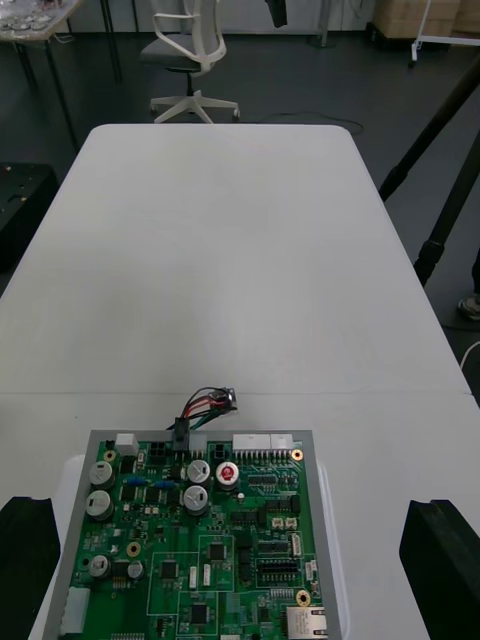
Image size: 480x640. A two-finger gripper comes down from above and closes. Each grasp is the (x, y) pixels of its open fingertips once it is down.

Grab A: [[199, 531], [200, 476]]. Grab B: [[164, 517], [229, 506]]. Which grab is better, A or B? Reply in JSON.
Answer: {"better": "B", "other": "blocked"}

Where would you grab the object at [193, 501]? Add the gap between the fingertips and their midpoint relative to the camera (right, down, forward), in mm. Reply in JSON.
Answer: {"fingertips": [[168, 502], [225, 503]], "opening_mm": 43, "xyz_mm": [-29, 139, 299]}

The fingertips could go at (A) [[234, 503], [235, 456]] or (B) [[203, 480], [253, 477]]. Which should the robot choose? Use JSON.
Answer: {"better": "A", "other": "blocked"}

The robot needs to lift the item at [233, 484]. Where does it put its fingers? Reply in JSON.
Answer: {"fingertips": [[225, 504], [231, 454]]}

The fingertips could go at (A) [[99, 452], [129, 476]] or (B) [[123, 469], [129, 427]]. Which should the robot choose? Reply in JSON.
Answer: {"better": "B", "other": "slips"}

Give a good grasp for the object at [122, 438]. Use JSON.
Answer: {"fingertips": [[105, 479], [149, 419]]}

